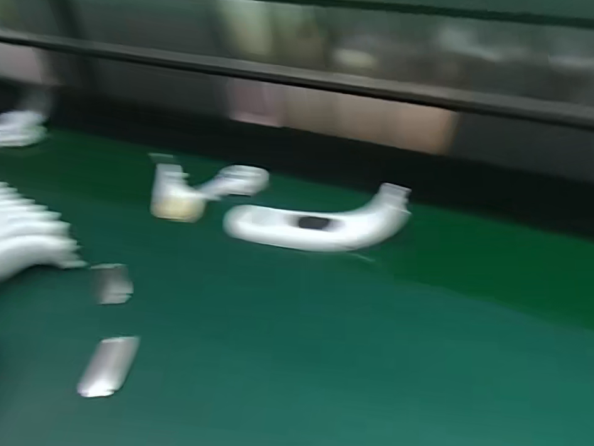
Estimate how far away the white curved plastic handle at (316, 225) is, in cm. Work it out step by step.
Endpoints: (223, 229), (408, 200)
Actual span ≈ 21.7 cm
Span in the image = √((408 − 223)² + (229 − 200)²) = 187 px
Focal length ≈ 440 px
Depth = focal length × actual span / span in the image = 440 × 21.7 / 187 = 51.1 cm
